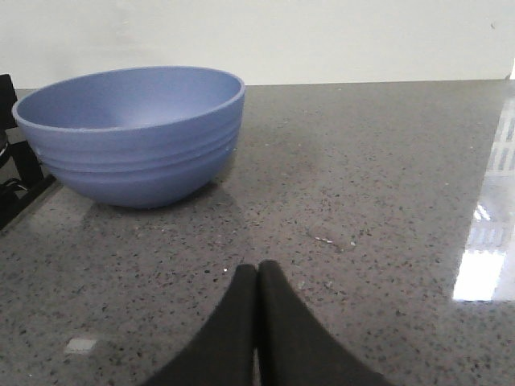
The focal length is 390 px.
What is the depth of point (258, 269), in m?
0.108
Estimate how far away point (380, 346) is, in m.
0.173
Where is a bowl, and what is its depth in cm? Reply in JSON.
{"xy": [133, 133], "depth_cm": 20.9}
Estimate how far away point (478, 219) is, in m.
0.254
